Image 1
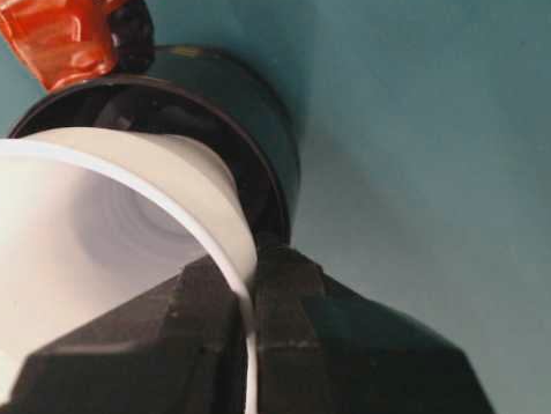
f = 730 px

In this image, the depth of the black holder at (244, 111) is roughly 0.170 m.
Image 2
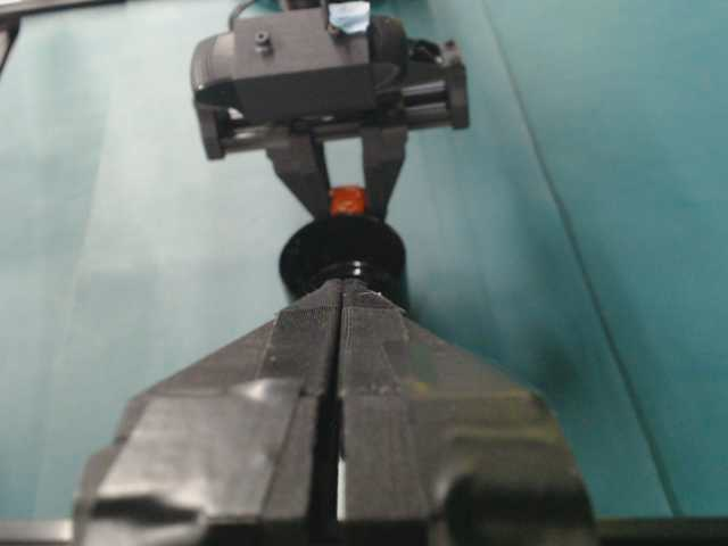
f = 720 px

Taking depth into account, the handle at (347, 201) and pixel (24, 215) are 0.286 m apart.
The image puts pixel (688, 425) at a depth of 0.386 m.
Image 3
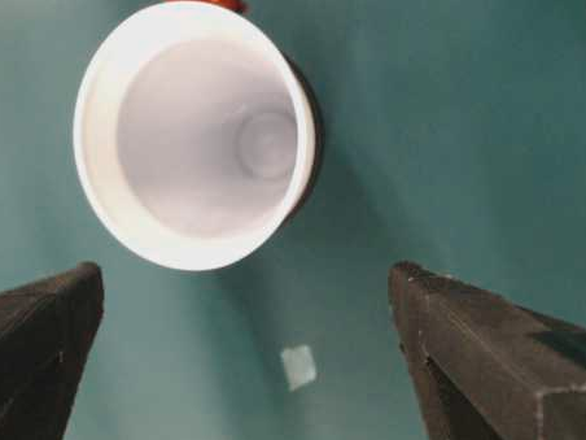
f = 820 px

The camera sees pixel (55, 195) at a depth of 0.344 m.
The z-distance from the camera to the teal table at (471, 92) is 0.336 m.
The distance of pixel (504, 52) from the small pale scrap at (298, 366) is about 0.154 m.
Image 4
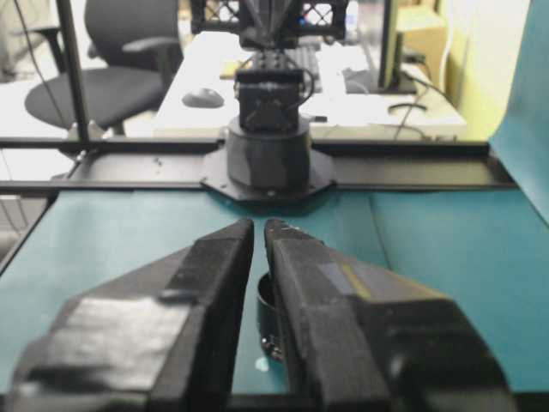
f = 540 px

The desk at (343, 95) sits 1.422 m from the camera.
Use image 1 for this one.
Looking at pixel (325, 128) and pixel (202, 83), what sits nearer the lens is pixel (202, 83).
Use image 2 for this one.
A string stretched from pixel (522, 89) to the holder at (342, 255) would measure 0.271 m.
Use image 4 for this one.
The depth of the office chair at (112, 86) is 2.115 m.
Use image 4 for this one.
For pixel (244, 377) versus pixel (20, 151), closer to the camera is pixel (244, 377).
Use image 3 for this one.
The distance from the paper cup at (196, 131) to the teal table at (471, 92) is 0.114 m.
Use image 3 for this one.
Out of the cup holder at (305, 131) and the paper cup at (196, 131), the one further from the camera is the paper cup.
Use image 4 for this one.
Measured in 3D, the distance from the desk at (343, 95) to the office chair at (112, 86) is 1.108 m.
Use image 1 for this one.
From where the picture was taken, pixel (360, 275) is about 0.241 m away.
